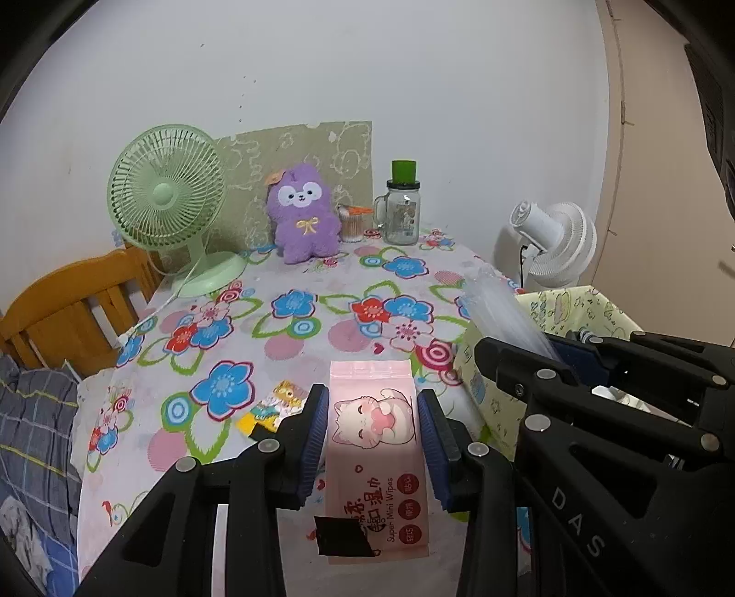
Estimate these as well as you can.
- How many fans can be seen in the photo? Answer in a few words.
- Two fans
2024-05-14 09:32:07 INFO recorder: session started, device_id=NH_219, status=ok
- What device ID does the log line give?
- The device ID in the log line is NH_219.
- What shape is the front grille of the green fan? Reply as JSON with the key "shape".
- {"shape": "round"}
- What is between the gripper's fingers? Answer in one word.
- Wipes
- The desk at x=322, y=293 or the pink wipes pack at x=375, y=459: which one is nearer the camera?
- Going with the pink wipes pack.
